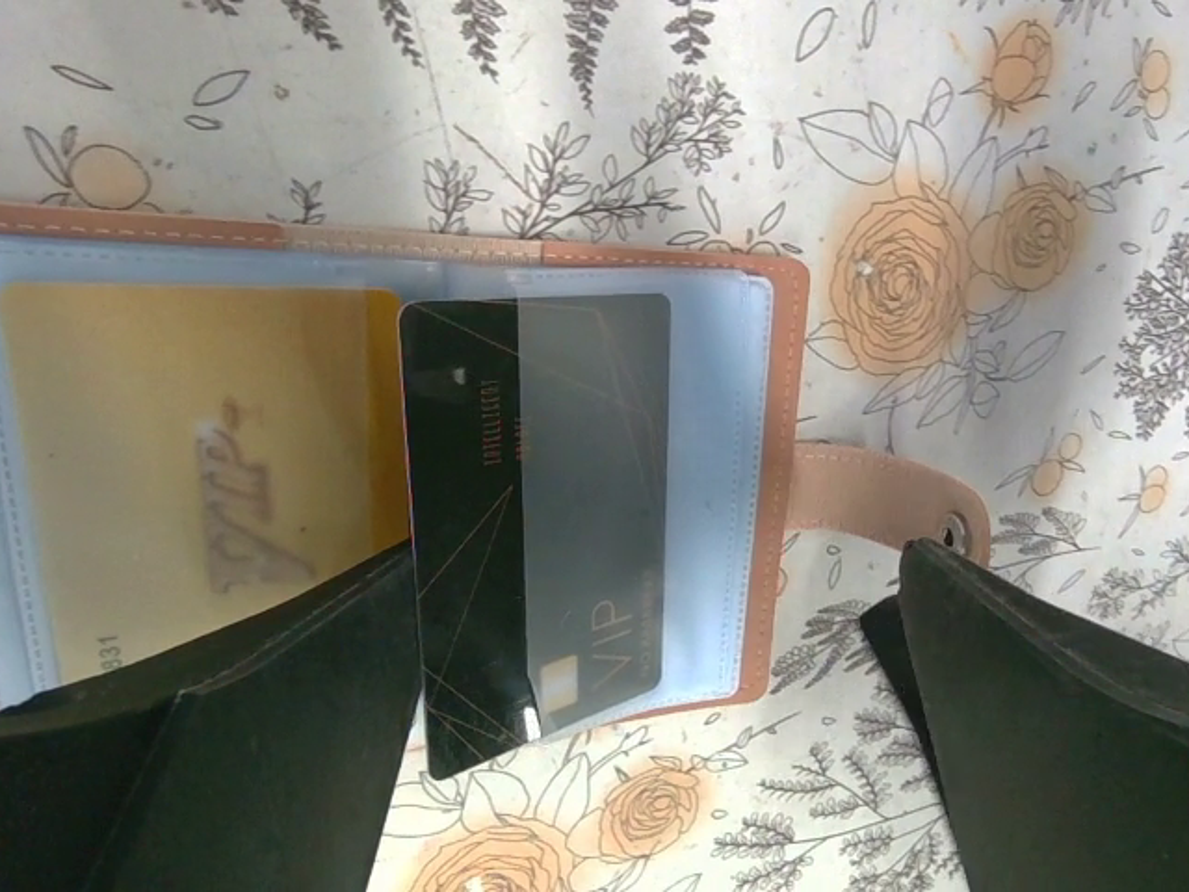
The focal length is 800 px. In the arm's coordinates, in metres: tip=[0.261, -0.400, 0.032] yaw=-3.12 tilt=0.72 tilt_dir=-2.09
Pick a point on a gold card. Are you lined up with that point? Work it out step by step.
Gold card: pixel (209, 398)
Spot straight below the gripper: (641, 525)
Gap right in the picture ≈ -0.073 m
Gap up in the picture ≈ 0.032 m
Picture right, in the arm's axes = (cos(yaw), sin(yaw)) = (cos(-3.12), sin(-3.12)) = (-1.000, -0.022)
Picture up, in the arm's axes = (-sin(yaw), cos(yaw)) = (0.022, -1.000)
Move = gap right × picture right + gap up × picture up = -0.073 × (-1.000, -0.022) + 0.032 × (0.022, -1.000) = (0.074, -0.030) m
Target = tip + move = (0.261, -0.400) + (0.074, -0.030) = (0.335, -0.430) m
Distance to move = √(0.074² + (-0.030)²) = 0.080 m
Lined up (within 0.02 m)? 0.080 ≥ 0.02, so no
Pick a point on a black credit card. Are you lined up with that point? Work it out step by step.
Black credit card: pixel (535, 376)
Spot straight below the gripper: (641, 525)
Gap right in the picture ≈ -0.022 m
Gap up in the picture ≈ 0.033 m
Picture right, in the arm's axes = (cos(yaw), sin(yaw)) = (cos(-3.12), sin(-3.12)) = (-1.000, -0.022)
Picture up, in the arm's axes = (-sin(yaw), cos(yaw)) = (0.022, -1.000)
Move = gap right × picture right + gap up × picture up = -0.022 × (-1.000, -0.022) + 0.033 × (0.022, -1.000) = (0.023, -0.033) m
Target = tip + move = (0.261, -0.400) + (0.023, -0.033) = (0.284, -0.433) m
Distance to move = √(0.023² + (-0.033)²) = 0.040 m
Lined up (within 0.02 m)? 0.040 ≥ 0.02, so no
